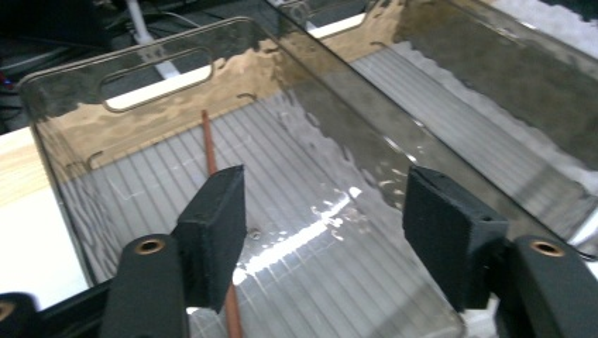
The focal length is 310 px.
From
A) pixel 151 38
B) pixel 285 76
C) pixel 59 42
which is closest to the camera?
pixel 285 76

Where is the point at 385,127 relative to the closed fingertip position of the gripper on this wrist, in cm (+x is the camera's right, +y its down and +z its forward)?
(4.7, -3.5, 8.8)

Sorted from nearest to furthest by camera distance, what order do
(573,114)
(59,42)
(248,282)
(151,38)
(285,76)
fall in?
(248,282) → (285,76) → (573,114) → (59,42) → (151,38)

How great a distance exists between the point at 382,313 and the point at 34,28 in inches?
61.55

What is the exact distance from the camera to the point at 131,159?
0.782 ft

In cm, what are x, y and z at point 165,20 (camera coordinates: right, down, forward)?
(-66.4, -74.1, 151.4)

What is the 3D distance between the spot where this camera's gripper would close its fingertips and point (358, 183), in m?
0.107

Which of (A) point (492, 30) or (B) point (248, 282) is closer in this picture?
(B) point (248, 282)

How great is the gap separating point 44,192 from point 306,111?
7.82 inches

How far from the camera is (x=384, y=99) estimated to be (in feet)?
0.635

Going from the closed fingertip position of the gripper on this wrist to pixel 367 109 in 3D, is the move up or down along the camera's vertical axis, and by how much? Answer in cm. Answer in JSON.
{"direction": "up", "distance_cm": 4.8}

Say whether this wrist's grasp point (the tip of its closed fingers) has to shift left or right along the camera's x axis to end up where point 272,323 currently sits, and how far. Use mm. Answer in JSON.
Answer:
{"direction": "left", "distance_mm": 25}

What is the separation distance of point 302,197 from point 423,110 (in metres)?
0.160

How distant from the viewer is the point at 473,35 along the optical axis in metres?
0.286

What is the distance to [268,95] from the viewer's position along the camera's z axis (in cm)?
26.8

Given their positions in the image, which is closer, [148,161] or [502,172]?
[148,161]

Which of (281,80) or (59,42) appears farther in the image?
(59,42)

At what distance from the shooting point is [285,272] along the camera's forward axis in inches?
7.80

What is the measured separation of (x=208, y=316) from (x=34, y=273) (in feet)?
0.367

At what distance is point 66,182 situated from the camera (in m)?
0.152

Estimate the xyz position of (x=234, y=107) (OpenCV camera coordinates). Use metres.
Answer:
(-0.058, -0.056, 0.278)

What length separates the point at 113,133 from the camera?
23.3 cm

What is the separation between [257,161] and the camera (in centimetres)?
24.6

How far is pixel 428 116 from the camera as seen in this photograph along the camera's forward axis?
0.296m

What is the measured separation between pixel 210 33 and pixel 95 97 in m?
0.093

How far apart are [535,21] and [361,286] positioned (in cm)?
40.6

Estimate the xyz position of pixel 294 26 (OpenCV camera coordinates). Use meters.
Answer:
(-0.004, -0.111, 0.236)
